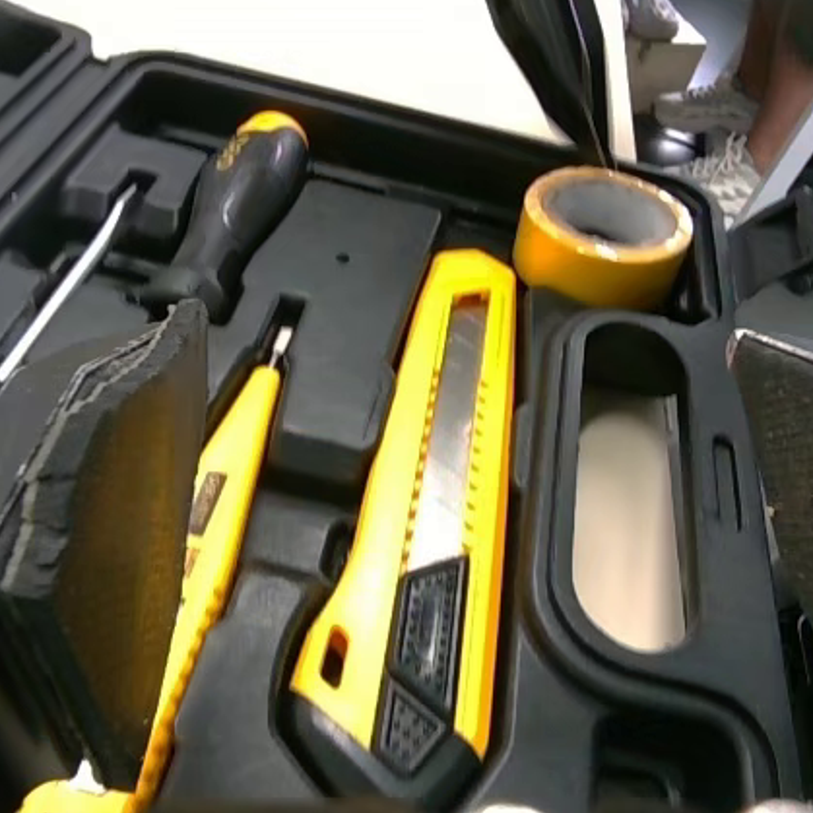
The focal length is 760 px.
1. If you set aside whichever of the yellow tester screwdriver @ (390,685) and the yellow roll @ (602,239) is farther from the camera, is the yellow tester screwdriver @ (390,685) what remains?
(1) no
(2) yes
(2)
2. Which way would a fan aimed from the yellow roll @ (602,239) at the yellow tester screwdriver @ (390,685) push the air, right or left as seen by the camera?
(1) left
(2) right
(1)
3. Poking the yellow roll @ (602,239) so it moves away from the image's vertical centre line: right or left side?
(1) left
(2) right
(1)
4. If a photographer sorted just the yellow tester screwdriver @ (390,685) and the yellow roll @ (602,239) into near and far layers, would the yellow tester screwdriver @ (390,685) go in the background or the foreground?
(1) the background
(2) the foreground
(2)
